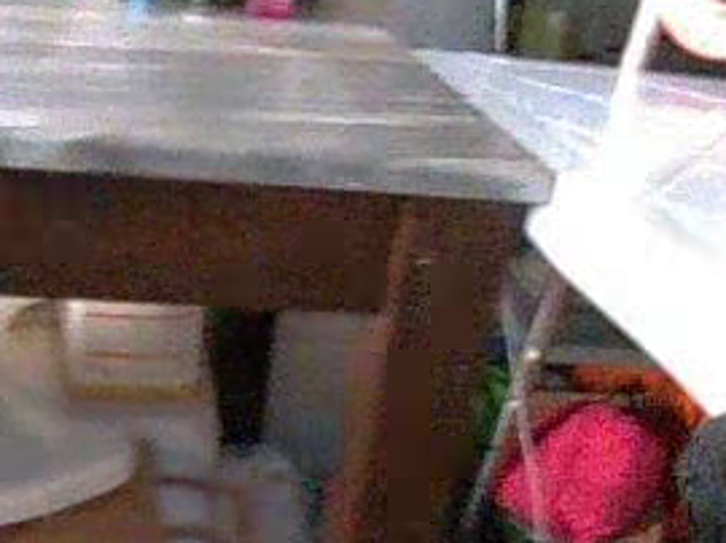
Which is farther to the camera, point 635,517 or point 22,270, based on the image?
point 635,517

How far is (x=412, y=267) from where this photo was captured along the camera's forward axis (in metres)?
0.58

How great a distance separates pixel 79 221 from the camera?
541 millimetres

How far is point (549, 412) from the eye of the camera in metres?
1.10

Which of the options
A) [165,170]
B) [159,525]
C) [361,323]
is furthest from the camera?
[159,525]

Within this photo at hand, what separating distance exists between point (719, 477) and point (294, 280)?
48.4cm

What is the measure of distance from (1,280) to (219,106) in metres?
0.15

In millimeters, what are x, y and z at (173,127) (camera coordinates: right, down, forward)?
(-93, -69, 530)

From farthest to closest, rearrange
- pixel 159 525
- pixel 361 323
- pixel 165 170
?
1. pixel 159 525
2. pixel 361 323
3. pixel 165 170

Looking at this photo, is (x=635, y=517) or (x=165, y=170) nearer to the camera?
(x=165, y=170)

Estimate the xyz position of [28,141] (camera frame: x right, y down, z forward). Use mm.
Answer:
(-153, -60, 491)

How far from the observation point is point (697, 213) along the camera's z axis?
52.0 centimetres

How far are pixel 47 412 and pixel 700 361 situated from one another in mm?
763

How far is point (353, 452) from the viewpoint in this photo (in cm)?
64.0

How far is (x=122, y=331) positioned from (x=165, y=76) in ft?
1.76

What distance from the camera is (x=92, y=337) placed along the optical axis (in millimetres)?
1102

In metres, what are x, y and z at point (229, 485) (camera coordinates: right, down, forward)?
(-0.133, 0.212, 1.055)

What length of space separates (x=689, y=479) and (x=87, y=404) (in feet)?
3.33

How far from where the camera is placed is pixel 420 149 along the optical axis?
0.56m

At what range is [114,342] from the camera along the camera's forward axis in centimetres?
110.6

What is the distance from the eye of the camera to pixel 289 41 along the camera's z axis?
2.583 ft

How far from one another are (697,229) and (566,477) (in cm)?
61.5
